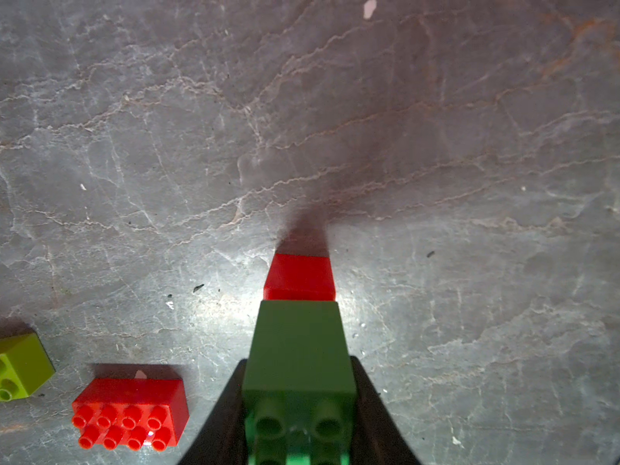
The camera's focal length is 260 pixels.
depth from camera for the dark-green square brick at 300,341 In this image, the depth of the dark-green square brick at 300,341 is roughly 8.8 centimeters.
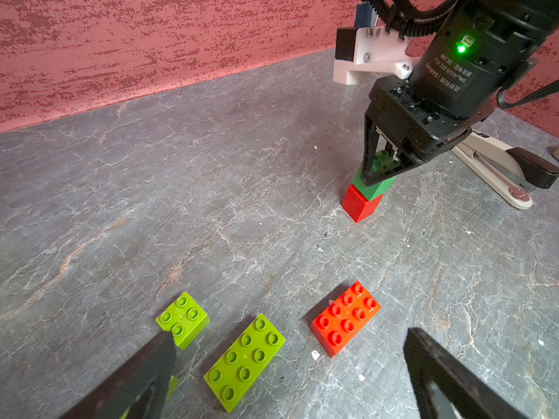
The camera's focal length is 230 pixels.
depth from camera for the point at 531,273 In this image, the depth of the point at 531,273 is roughly 27.5 centimeters.
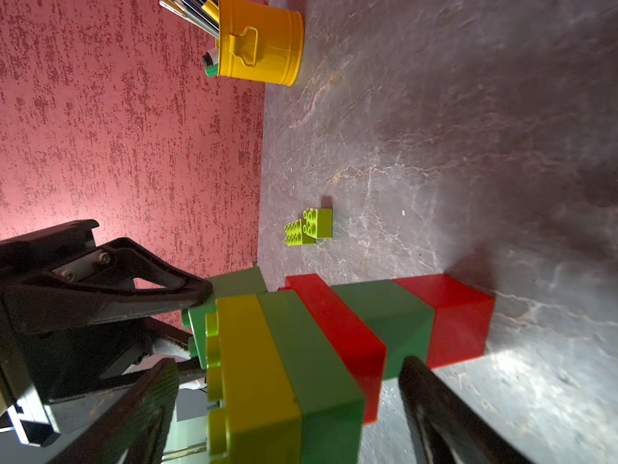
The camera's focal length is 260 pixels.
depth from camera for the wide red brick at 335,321 In this image, the depth of the wide red brick at 335,321 is roughly 10.8 centimeters.
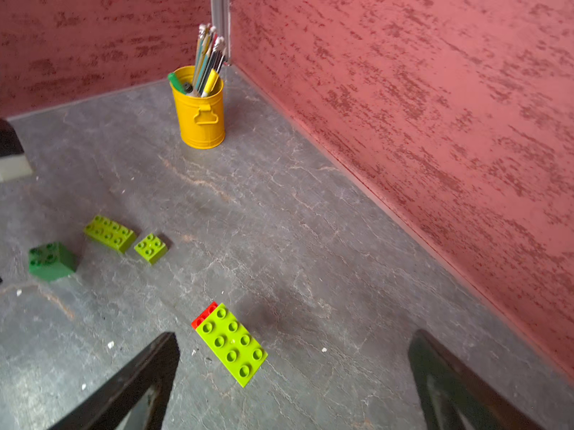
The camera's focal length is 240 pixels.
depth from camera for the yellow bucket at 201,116 In this image, the depth of the yellow bucket at 201,116 is roughly 44.9 centimeters.
